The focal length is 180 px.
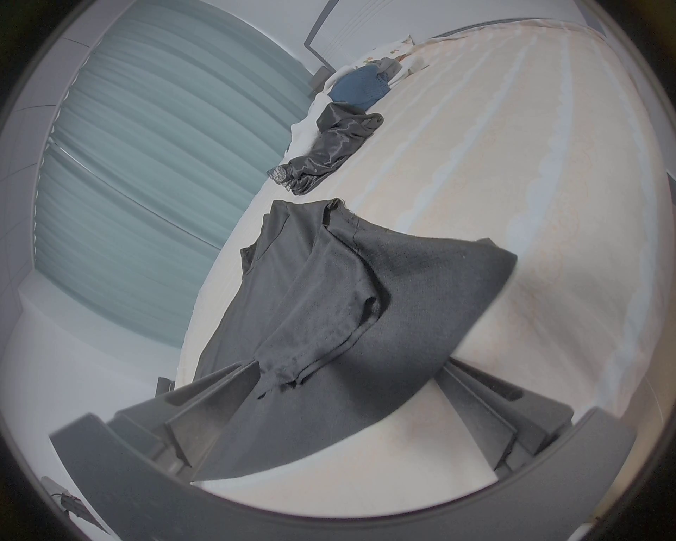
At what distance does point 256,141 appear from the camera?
1207 mm

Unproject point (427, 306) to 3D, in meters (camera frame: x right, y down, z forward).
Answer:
(0.048, 0.020, 0.091)

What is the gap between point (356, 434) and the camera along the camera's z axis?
0.082 meters

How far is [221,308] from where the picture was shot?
0.431 m

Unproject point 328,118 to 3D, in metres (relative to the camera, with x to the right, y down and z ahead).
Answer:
(-0.015, -0.260, 0.258)

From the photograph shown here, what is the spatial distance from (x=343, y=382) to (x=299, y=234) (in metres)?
0.189

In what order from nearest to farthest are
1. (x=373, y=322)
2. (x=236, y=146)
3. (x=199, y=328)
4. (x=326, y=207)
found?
(x=373, y=322) < (x=326, y=207) < (x=199, y=328) < (x=236, y=146)

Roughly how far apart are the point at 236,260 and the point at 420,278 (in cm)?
58.5

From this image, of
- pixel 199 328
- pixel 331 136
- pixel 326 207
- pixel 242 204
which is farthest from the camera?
pixel 242 204

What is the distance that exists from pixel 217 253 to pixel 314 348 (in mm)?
1799

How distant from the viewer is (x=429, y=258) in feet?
0.321

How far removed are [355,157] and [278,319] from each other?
0.252 meters

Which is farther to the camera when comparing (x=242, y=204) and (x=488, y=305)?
(x=242, y=204)

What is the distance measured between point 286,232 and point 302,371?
21.7 cm

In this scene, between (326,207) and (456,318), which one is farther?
(326,207)

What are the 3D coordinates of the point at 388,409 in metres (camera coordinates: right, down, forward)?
(0.027, 0.072, 0.078)

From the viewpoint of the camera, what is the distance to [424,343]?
0.084 metres

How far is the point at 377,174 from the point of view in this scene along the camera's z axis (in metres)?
0.191

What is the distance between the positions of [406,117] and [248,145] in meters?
1.493

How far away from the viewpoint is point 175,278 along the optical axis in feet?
4.747

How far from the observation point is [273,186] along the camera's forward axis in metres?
0.680

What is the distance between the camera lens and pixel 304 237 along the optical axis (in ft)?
0.750

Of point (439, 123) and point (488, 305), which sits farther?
point (439, 123)
